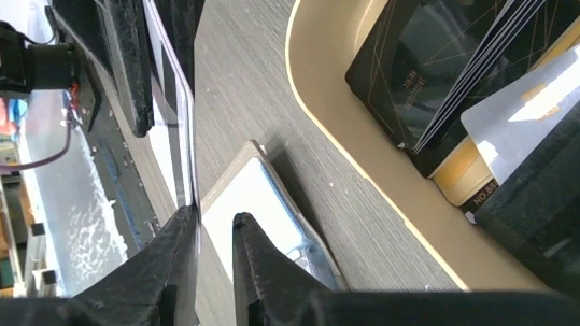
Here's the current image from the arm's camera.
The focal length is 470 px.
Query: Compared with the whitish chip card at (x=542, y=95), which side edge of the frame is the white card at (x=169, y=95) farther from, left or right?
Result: right
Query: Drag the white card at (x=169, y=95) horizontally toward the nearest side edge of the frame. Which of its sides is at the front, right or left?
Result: left
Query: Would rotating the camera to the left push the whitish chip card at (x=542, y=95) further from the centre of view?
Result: yes
